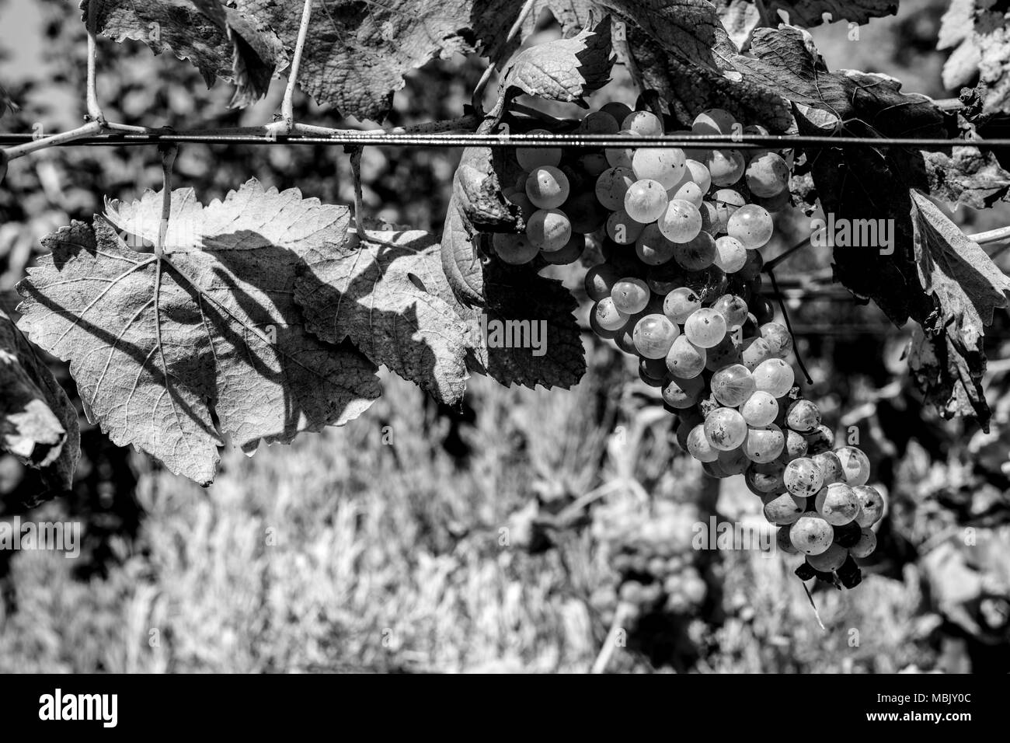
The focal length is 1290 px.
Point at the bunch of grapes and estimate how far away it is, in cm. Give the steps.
Position in the image: (700, 318)
Edge pixels: (586, 115), (854, 584)
Size in pixels = √((854 - 586)² + (584 - 115)²) = 540 px
Physical size ≈ 17.6 cm
Distance from the camera = focal length × physical size / size in pixels = 1290 × 17.6 / 540 = 42.0 cm
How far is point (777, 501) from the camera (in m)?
0.422
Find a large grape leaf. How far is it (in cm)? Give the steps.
Position in the image: (197, 326)
Edge pixels: (27, 277), (376, 377)
Size in pixels = √((376 - 27)² + (377 - 277)²) = 363 px
Physical size ≈ 12.3 cm
Distance from the camera = focal length × physical size / size in pixels = 1290 × 12.3 / 363 = 43.7 cm
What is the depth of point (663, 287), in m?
0.429
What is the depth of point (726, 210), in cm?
42.6
